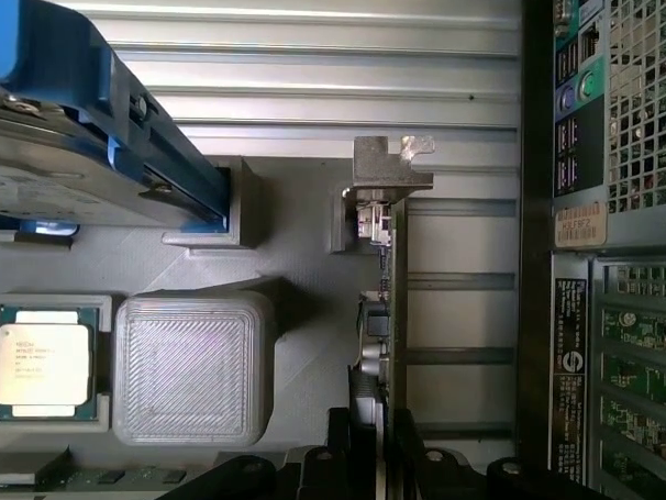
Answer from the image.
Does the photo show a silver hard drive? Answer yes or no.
Yes.
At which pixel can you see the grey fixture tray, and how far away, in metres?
x=307, y=306, 0.221 metres
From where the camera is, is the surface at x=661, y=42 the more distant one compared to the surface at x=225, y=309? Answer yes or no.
Yes.
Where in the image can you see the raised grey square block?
x=195, y=366
